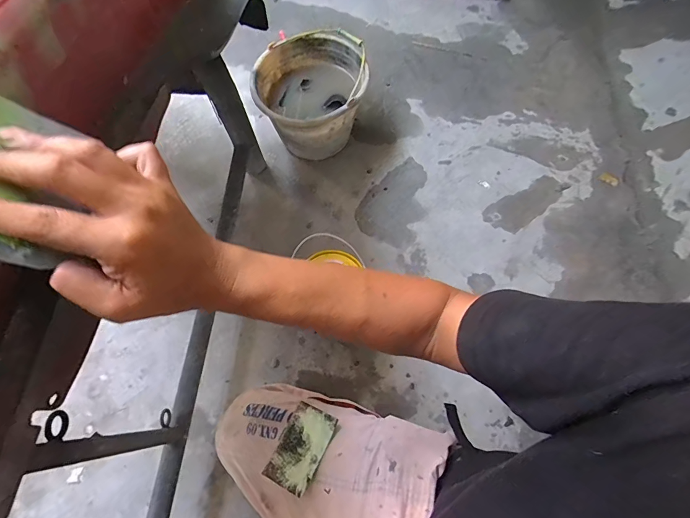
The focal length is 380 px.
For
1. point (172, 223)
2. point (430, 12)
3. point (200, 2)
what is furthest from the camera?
point (430, 12)

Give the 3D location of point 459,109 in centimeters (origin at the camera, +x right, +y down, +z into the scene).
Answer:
(39.2, -51.1, 128.9)

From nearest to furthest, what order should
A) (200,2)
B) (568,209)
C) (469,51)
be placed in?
(200,2), (568,209), (469,51)

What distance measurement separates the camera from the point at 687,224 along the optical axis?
0.99 metres

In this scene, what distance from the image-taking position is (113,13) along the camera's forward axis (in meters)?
0.63

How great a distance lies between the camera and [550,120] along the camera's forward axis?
1.15 metres

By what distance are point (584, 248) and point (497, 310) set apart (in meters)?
0.84

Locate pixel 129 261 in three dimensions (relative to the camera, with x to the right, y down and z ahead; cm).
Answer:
(-13.7, 0.2, 23.8)

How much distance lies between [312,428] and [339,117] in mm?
726

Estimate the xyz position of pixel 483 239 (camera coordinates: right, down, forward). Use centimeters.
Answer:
(37.3, -5.3, 101.1)

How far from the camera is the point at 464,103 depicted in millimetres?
1259

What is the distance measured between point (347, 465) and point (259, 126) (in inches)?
37.16

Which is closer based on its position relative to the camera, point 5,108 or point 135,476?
point 5,108

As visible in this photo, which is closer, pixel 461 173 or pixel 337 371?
pixel 337 371

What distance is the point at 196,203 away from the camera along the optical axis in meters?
1.08

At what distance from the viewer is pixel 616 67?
1182 mm

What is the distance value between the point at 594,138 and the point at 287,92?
0.90 m

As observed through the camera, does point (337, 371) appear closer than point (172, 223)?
No

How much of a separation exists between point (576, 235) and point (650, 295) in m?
0.23

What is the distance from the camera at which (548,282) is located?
958 millimetres

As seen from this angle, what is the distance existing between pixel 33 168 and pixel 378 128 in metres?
0.99

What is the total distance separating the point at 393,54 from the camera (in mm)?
1262

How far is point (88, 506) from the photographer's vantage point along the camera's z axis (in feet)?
2.57
